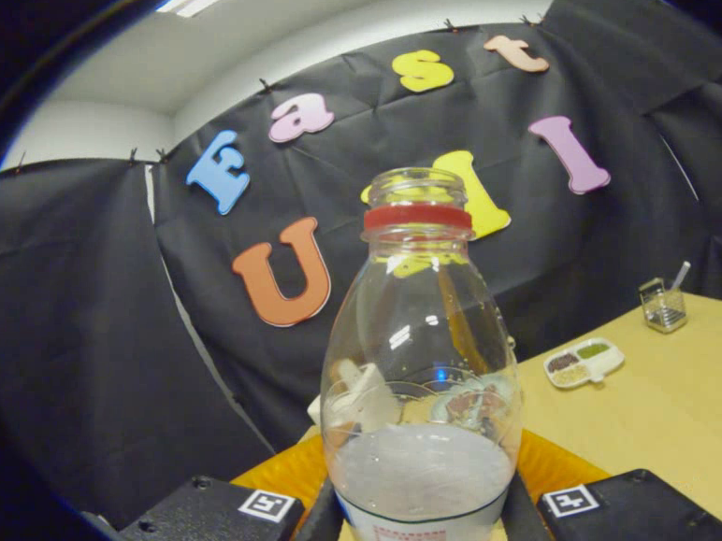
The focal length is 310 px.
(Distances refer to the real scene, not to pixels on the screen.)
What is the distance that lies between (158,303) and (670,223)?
169.4 centimetres

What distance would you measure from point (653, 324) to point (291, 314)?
946mm

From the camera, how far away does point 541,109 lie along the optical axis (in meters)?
0.720

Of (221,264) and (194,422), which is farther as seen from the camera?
(221,264)

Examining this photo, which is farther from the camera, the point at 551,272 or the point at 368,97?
the point at 368,97

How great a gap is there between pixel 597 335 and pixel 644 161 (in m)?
0.701

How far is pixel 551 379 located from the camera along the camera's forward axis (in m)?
0.484

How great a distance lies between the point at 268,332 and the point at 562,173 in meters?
1.021

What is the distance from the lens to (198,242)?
991 mm

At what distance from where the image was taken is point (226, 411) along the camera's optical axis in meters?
0.855

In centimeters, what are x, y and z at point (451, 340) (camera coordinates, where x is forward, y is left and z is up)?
(6.9, -2.1, -1.9)

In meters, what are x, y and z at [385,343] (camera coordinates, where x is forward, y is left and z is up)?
(0.071, -0.006, -0.020)

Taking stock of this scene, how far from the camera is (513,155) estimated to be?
746 mm

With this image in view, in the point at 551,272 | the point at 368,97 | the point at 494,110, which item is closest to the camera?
the point at 551,272

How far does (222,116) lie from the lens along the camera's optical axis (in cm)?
104.9

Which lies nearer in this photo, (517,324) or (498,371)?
(498,371)

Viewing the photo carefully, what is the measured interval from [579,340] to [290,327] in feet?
2.639

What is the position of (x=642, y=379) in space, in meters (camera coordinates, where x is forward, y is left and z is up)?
(0.324, -0.474, -0.203)

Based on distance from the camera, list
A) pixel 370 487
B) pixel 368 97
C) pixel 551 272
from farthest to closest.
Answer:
pixel 368 97
pixel 551 272
pixel 370 487

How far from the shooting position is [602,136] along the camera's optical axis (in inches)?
25.81

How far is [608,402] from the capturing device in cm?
33.0

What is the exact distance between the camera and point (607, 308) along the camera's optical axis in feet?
2.107

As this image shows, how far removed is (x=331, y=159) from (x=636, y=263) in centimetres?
98.6
